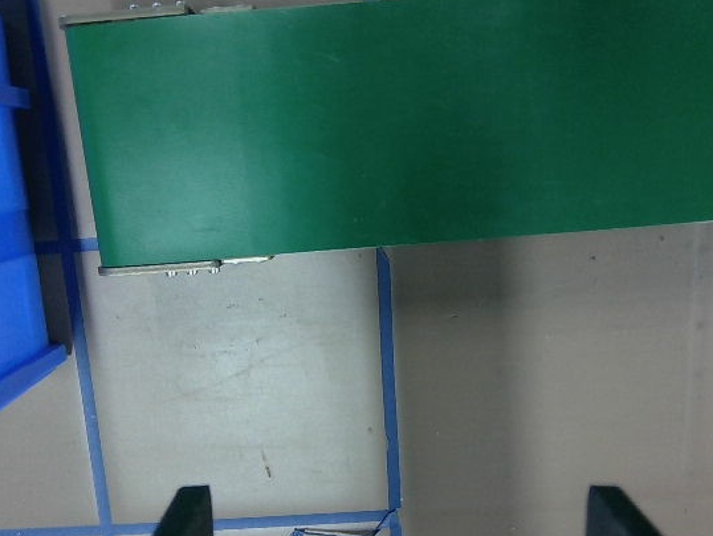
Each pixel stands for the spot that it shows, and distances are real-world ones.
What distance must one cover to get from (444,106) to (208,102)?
0.147m

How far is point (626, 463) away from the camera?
497mm

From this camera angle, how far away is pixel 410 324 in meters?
0.477

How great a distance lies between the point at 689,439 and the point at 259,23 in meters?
0.452

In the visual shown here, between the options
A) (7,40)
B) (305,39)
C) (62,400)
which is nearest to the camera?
(305,39)

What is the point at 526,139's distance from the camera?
0.388m

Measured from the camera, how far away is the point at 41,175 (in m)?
0.458

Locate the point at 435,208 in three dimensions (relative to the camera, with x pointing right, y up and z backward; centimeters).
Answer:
(5.0, 3.8, -39.3)

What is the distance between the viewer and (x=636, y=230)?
0.466 metres

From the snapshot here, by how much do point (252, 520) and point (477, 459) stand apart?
0.192 meters

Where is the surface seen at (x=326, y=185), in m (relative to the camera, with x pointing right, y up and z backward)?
(-0.019, 0.053, -0.391)

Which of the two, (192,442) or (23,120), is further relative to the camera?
(192,442)

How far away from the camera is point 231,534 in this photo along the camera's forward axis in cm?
50.6

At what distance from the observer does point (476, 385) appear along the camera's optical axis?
0.485 meters

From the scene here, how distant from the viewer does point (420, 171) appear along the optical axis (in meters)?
0.390

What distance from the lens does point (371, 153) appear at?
0.389 m

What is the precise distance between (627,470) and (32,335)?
0.476 metres

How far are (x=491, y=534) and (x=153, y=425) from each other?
0.291 m

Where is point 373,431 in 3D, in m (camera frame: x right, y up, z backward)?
(0.013, -0.131, -0.491)

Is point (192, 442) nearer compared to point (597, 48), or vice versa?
point (597, 48)

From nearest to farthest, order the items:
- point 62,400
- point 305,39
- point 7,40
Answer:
point 305,39 → point 7,40 → point 62,400

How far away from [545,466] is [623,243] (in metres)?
0.189
